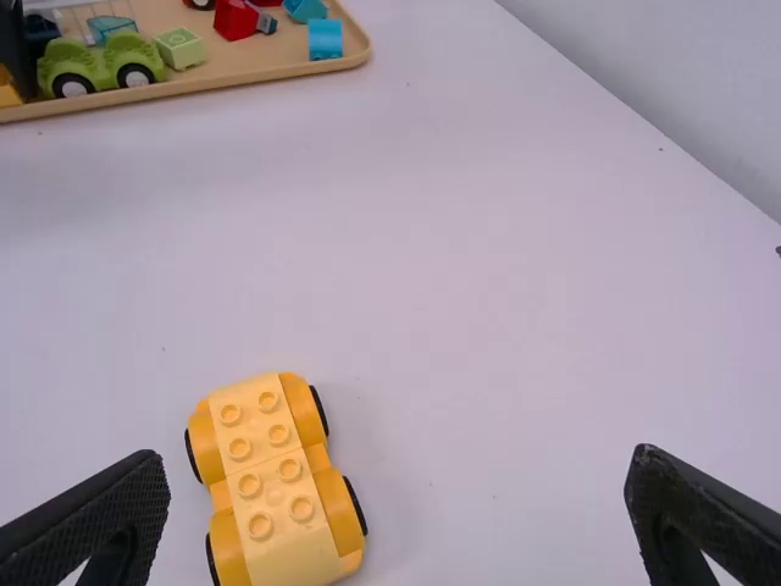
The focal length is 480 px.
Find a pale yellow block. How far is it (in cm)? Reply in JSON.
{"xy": [288, 543], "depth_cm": 17.7}
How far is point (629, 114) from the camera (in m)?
0.451
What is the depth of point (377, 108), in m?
0.429
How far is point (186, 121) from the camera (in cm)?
40.1
